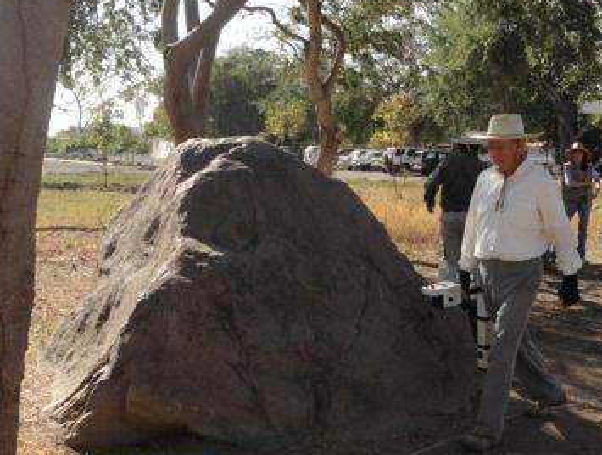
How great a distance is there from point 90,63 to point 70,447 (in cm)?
1346

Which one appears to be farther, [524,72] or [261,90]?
[261,90]

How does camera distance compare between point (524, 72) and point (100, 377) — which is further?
point (524, 72)

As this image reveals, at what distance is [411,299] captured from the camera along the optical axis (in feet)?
24.0

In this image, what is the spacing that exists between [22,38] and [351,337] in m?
4.03

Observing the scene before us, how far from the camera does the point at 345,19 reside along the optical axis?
2092cm

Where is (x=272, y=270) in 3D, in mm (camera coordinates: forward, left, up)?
(6727, 183, -273)

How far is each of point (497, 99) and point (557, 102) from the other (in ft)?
23.0

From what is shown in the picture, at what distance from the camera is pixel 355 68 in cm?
2378

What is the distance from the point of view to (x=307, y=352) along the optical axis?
6547mm

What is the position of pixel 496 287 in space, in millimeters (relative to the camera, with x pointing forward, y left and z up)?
(6323, -1154, -357)

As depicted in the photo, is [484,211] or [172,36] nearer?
[484,211]

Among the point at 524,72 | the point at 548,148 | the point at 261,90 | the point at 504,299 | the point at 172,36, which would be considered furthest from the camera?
the point at 261,90

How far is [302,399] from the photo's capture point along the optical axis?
639 cm

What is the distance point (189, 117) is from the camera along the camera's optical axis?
13.4 m

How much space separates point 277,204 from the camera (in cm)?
715

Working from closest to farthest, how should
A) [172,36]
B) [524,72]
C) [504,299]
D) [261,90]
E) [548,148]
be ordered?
1. [504,299]
2. [172,36]
3. [524,72]
4. [548,148]
5. [261,90]

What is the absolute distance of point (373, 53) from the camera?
22985 millimetres

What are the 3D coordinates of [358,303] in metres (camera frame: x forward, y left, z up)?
(7.02, -0.38, -0.50)

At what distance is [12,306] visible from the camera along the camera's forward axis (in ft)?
10.6

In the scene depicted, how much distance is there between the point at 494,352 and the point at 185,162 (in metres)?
2.62

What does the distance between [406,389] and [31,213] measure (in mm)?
4041

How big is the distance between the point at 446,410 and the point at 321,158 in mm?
12488
